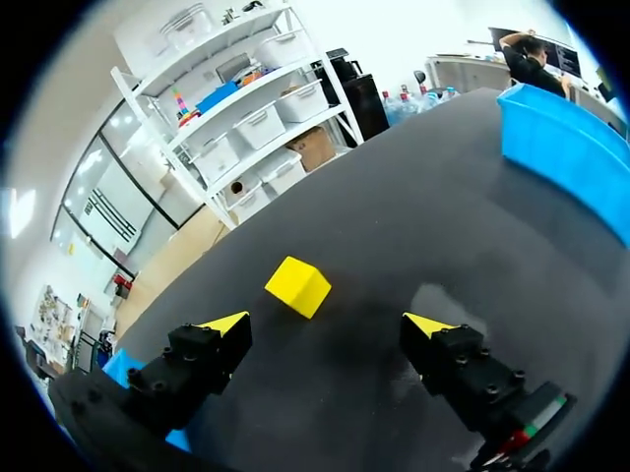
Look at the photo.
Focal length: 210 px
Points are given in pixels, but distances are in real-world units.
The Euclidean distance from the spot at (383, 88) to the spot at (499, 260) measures 1963mm.
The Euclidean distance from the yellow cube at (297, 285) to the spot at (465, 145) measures 259mm.
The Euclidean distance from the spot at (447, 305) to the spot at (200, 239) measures 2392mm.
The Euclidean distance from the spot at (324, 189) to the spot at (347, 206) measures 53mm.
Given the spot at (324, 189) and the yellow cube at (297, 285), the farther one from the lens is the spot at (324, 189).
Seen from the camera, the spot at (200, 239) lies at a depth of 2006mm.
